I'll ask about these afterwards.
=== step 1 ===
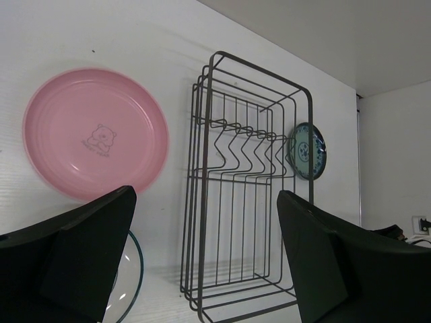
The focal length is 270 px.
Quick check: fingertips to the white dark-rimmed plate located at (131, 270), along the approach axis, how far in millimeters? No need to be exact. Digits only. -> 47
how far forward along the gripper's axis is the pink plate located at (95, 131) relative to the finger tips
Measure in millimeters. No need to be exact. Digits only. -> 202
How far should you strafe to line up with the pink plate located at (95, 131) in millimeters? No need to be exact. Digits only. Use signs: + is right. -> -174
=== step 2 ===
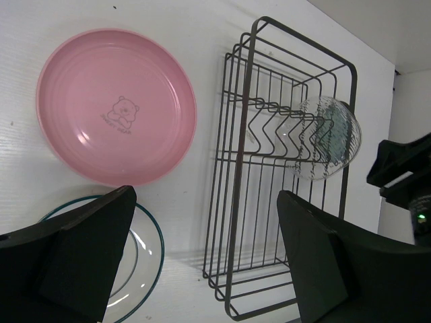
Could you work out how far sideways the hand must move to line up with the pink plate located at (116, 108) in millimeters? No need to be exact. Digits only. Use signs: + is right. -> -126
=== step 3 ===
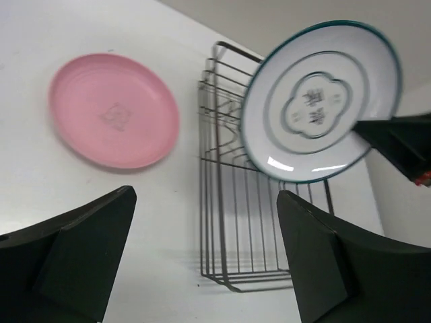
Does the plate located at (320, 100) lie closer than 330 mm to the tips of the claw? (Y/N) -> Y
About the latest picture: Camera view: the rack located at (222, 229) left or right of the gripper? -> right
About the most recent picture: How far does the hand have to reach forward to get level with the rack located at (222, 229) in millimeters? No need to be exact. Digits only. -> 110
